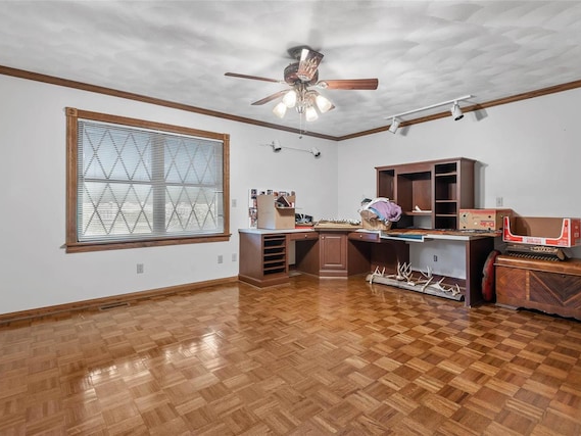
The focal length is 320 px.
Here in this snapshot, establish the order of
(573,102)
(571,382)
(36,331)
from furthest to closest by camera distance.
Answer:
(573,102) → (36,331) → (571,382)

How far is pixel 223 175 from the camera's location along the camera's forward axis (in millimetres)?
4851

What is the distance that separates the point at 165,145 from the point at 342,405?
12.5 ft

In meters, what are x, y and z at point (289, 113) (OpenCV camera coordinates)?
(-0.02, -1.59, 4.88)

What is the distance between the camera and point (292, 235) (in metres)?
4.89

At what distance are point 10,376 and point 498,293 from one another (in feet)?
15.0

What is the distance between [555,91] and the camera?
12.4 feet

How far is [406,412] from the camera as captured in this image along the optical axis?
70.8 inches

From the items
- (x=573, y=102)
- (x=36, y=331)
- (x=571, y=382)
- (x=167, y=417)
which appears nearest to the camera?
(x=167, y=417)

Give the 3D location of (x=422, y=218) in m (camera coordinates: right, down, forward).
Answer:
(2.12, 0.00, 5.17)

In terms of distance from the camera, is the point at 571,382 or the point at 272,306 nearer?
the point at 571,382

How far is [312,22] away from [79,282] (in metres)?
3.63

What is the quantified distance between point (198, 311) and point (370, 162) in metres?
4.01

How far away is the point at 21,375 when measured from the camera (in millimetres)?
2212

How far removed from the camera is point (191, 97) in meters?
4.14

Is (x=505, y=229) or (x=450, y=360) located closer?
(x=450, y=360)

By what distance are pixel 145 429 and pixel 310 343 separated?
138 centimetres

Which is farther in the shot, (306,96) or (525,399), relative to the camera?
(306,96)

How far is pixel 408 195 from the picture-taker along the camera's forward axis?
5.27m

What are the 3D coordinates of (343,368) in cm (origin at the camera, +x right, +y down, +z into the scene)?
(38, 107, 228)

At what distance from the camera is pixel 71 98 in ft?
11.9

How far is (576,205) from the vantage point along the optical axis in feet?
12.1

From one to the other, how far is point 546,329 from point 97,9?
4636mm
